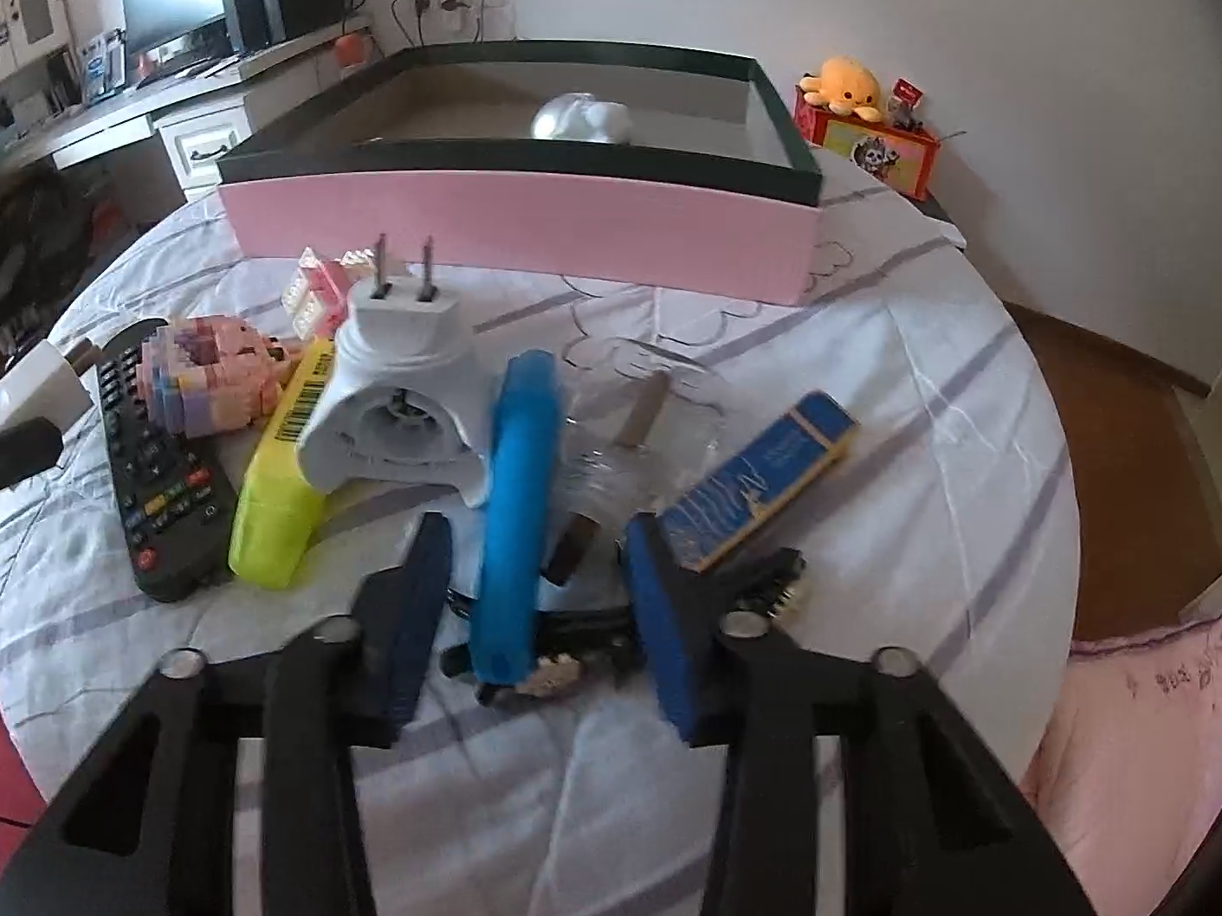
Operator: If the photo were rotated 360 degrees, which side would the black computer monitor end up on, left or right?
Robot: left
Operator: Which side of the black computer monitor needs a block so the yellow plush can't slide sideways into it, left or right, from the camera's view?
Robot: right
